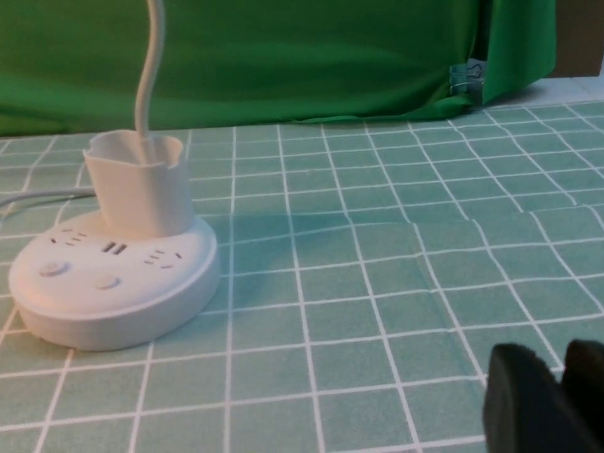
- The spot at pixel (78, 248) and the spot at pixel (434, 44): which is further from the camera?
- My answer is the spot at pixel (434, 44).
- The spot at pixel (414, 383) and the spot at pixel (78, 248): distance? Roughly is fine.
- 0.24 m or so.
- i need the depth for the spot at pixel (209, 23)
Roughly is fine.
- The spot at pixel (209, 23) sits about 0.60 m away.
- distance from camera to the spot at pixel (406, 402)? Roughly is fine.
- Approximately 0.31 m.
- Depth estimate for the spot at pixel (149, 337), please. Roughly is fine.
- Approximately 0.36 m.
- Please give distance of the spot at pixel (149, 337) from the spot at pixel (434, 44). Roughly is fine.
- Somewhere around 0.44 m.
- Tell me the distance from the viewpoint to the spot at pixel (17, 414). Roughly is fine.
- Approximately 0.32 m.
